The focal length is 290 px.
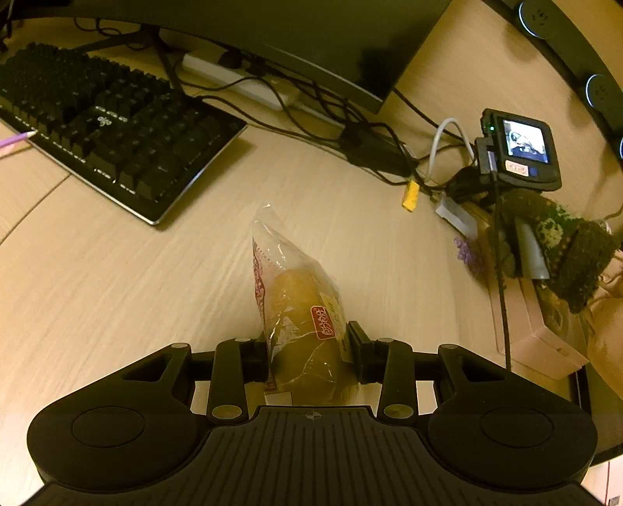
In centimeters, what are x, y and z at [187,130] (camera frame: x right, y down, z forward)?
(-10.4, -10.4, 21.0)

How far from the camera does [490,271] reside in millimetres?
353

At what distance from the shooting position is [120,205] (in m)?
0.175

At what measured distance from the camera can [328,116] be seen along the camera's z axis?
40.3cm

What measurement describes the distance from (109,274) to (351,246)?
0.672ft

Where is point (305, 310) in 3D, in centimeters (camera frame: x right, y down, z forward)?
(-0.3, 2.2, 11.9)

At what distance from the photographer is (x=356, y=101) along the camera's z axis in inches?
10.32

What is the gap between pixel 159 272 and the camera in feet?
0.580

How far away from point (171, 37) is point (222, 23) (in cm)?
19.8

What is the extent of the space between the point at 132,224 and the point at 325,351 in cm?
16.8

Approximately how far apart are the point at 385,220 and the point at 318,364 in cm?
24.3

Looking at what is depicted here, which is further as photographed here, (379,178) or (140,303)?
(379,178)

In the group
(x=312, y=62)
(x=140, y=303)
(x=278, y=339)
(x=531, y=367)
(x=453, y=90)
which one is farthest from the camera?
(x=453, y=90)

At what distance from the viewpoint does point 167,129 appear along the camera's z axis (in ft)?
0.656

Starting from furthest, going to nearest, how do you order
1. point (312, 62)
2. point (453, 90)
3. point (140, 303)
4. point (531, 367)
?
point (453, 90) → point (531, 367) → point (312, 62) → point (140, 303)

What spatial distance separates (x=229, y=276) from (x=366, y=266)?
0.412 feet

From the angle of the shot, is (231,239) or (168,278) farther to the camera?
(231,239)

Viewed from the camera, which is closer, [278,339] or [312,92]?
[278,339]

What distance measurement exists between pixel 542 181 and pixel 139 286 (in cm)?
34.8

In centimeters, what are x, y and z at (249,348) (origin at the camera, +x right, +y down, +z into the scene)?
(-2.4, 3.4, 10.1)

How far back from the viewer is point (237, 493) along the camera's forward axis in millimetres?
37

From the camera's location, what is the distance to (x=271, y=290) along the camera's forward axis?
0.428 ft

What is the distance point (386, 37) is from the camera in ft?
0.707
